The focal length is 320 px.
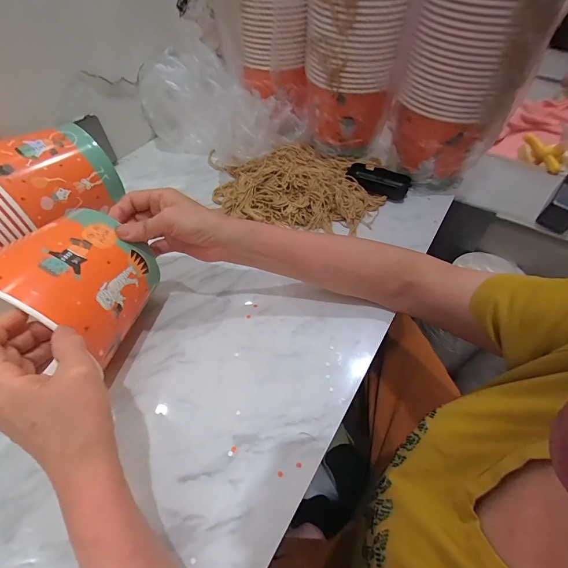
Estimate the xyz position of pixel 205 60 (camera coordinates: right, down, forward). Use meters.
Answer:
(-0.144, -0.407, 0.591)

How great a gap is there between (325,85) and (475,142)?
0.828 feet

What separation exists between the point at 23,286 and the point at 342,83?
0.517 metres

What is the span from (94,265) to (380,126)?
532 mm

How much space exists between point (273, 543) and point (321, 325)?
22.9cm

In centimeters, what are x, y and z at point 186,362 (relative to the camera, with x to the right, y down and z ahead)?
(-11.8, 9.5, 39.2)

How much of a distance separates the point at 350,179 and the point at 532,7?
278 mm

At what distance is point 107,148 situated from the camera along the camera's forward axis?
608 millimetres

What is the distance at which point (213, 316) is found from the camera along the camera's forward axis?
43.1 centimetres

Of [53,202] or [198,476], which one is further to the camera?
[53,202]

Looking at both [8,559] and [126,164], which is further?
[126,164]

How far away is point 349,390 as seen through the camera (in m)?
0.373

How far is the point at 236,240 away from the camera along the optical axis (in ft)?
1.206

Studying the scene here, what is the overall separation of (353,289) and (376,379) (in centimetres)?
26.8

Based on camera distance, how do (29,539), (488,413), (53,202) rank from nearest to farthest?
(488,413) < (29,539) < (53,202)

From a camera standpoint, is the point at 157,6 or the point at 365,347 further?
the point at 157,6

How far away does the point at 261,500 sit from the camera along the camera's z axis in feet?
1.017

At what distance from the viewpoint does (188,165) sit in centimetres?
63.6

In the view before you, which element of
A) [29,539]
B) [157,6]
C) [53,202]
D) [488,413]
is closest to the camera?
[488,413]

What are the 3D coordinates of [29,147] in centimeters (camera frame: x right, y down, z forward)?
(-32.0, -17.2, 40.8)

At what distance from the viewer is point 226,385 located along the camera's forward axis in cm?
37.7

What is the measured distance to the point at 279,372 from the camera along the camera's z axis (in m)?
0.386

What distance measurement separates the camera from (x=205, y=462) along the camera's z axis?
0.329 metres
